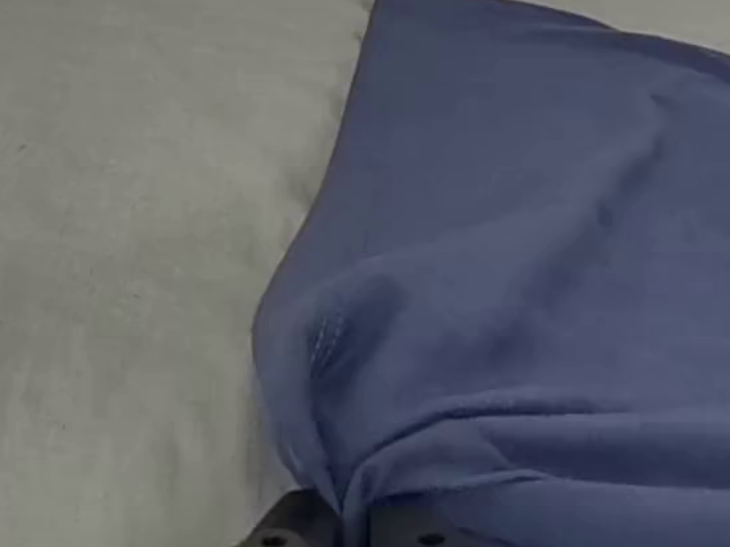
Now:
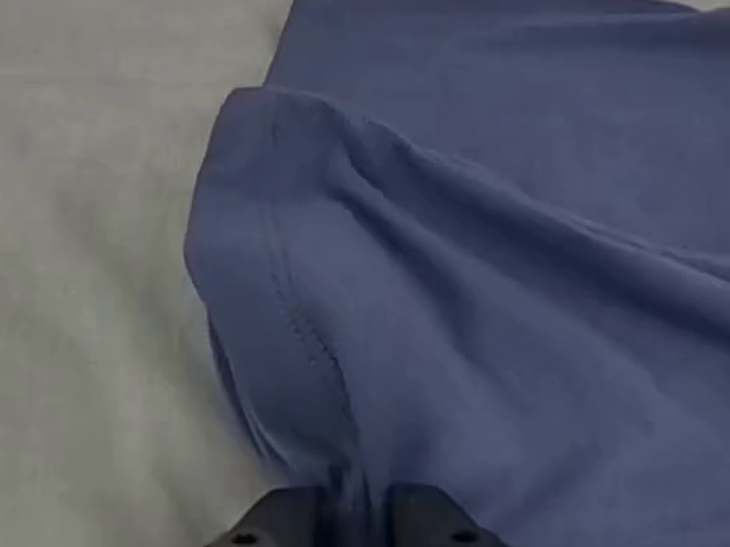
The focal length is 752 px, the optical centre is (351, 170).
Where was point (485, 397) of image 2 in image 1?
[509, 212]
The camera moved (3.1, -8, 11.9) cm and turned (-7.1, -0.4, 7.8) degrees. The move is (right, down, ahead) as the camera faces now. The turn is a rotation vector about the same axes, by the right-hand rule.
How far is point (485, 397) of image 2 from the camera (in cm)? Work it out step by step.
Same point in image 1: (509, 212)
Lens distortion: too large to triangulate
Estimated depth ≈ 16.6 cm
